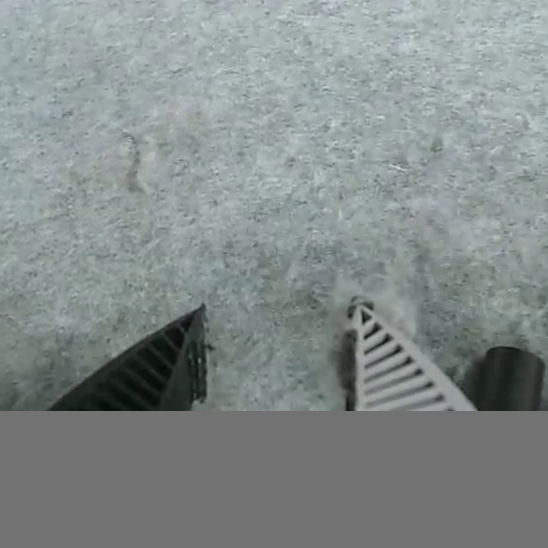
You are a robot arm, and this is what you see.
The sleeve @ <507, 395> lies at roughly 18 cm from the camera.
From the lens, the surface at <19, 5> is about 41 cm away.
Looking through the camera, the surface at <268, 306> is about 22 cm away.
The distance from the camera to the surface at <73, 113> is 32 cm.
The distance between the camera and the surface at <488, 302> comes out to 22 cm.
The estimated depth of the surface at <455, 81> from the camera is 31 cm.
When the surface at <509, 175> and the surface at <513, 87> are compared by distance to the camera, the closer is the surface at <509, 175>.
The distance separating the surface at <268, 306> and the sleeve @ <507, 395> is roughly 9 cm.
